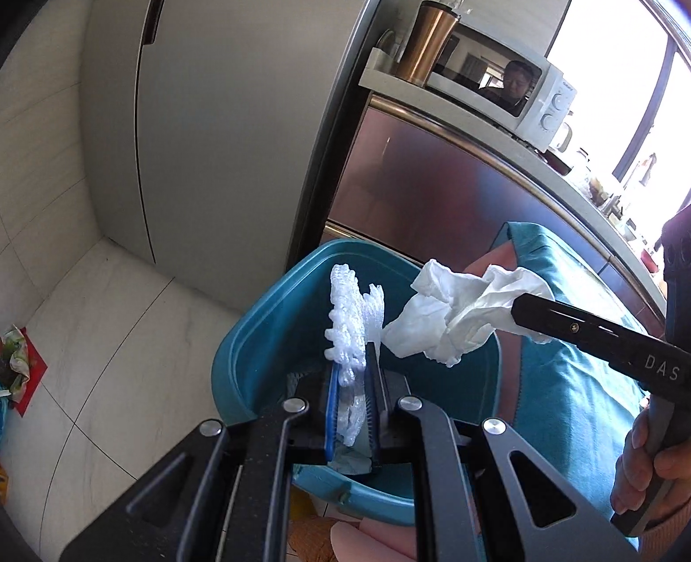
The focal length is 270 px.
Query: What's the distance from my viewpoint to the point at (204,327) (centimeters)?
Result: Somewhere near 82.8 centimeters.
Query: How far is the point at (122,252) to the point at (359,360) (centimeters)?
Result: roughly 124.5 centimeters
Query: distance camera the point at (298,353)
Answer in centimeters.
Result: Around 29.5 centimeters.
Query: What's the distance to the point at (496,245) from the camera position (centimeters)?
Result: It's about 43.3 centimeters away.
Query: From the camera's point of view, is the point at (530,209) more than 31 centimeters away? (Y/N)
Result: Y.
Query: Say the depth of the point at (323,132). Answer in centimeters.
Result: About 44.2 centimeters from the camera.
